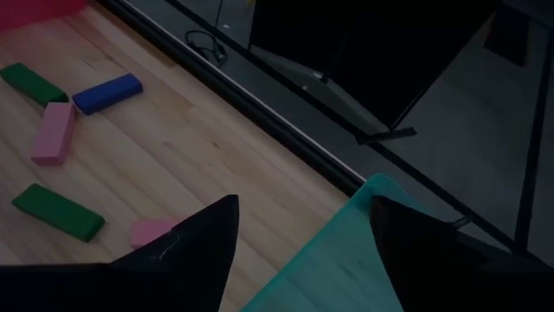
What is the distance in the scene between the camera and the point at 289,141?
37.6 centimetres

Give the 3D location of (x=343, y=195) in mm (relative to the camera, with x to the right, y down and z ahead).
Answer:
(82, 49, 359)

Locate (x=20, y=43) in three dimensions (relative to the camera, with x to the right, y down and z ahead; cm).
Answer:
(-34.0, -14.8, 36.5)

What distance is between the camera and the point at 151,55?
0.41 metres

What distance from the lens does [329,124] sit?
1.66 meters

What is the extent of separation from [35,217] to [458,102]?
99.68 inches

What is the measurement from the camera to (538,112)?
93.77 inches

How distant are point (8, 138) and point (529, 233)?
2196 mm

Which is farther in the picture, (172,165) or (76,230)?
(172,165)

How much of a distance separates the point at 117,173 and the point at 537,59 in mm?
4115

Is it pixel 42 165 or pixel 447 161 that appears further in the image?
pixel 447 161

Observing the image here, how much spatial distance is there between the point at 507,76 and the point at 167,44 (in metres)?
3.25

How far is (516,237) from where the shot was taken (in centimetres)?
154.6

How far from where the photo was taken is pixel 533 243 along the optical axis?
5.094ft

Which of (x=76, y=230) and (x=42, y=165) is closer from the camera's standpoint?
(x=76, y=230)

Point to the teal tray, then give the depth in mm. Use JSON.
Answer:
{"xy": [341, 259], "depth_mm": 306}

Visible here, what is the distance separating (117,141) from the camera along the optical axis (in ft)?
1.06

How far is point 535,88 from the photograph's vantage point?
2.60m
